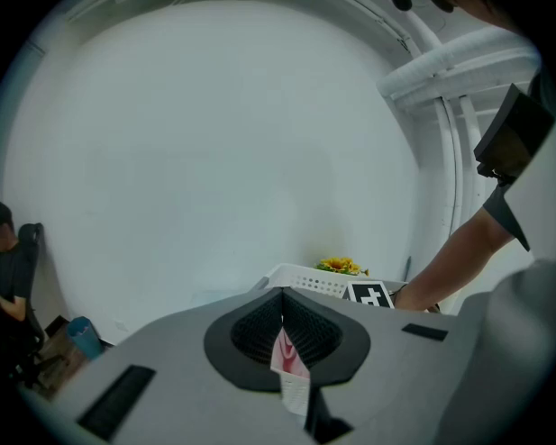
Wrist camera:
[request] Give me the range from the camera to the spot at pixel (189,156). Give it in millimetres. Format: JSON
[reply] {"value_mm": 388}
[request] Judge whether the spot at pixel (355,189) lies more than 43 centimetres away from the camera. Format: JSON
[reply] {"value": true}
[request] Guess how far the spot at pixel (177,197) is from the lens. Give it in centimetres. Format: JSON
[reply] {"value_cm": 39.7}
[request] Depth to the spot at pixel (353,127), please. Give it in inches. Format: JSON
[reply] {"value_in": 22.1}
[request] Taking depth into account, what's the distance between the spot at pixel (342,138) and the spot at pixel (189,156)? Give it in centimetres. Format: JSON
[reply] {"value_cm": 66.0}
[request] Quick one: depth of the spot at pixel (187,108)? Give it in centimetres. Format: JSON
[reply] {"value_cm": 35.3}
